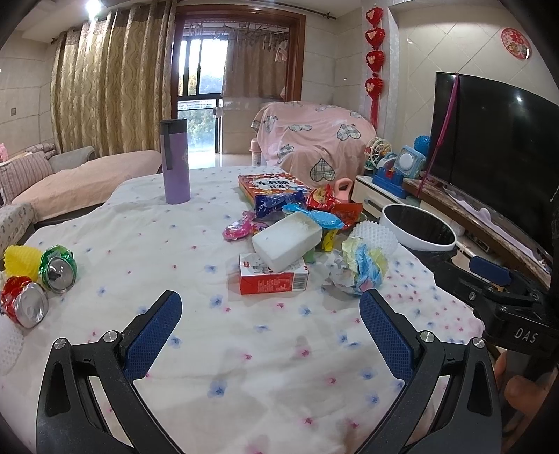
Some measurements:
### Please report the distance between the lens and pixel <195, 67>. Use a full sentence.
Pixel <195, 67> lies at roughly 277.8 cm from the camera.

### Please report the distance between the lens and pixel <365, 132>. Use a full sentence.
Pixel <365, 132> lies at roughly 150.3 cm from the camera.

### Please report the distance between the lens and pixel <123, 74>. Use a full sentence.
Pixel <123, 74> lies at roughly 138.9 cm from the camera.

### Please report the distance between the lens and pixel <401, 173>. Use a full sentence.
Pixel <401, 173> lies at roughly 124.1 cm from the camera.

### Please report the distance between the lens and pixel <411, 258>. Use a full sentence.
Pixel <411, 258> lies at roughly 33.1 cm from the camera.

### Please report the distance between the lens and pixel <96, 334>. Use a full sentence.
Pixel <96, 334> lies at roughly 16.4 cm from the camera.

